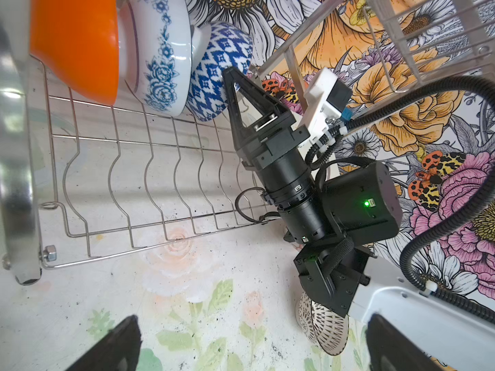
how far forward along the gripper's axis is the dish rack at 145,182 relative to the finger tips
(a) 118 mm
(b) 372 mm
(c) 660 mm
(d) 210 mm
(d) 210 mm
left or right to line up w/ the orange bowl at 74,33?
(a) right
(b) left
(b) left
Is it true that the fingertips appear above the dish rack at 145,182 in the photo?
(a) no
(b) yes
(a) no
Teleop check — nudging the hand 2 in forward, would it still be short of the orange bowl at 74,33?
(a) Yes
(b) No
(a) Yes
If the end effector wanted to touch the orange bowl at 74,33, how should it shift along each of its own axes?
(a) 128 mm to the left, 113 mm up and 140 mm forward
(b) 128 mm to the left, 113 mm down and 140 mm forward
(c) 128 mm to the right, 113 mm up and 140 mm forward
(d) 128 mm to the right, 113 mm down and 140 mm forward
(a) 128 mm to the left, 113 mm up and 140 mm forward
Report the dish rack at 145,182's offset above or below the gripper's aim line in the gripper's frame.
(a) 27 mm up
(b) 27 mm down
(b) 27 mm down
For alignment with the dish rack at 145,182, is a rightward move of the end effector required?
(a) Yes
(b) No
(b) No
